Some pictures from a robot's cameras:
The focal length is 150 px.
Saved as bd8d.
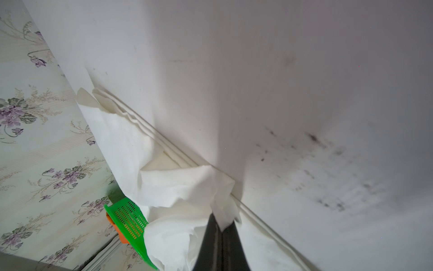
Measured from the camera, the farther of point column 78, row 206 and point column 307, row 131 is point column 78, row 206.
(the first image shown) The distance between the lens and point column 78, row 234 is 637mm.
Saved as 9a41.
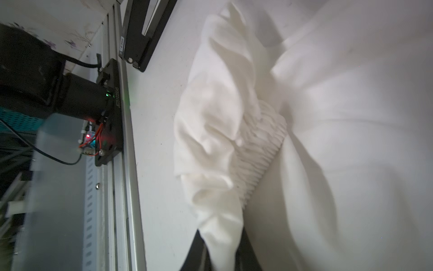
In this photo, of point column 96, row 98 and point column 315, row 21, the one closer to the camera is point column 315, row 21.
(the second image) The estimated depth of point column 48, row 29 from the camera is 410mm.
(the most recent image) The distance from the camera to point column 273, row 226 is 105mm.
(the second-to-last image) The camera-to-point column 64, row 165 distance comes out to 463mm.
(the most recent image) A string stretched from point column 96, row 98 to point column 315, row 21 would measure 300mm.
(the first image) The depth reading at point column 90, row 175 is 548mm.
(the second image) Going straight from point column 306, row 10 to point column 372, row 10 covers 40mm.
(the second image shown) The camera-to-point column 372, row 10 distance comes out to 97mm.
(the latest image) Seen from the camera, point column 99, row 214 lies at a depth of 221mm.
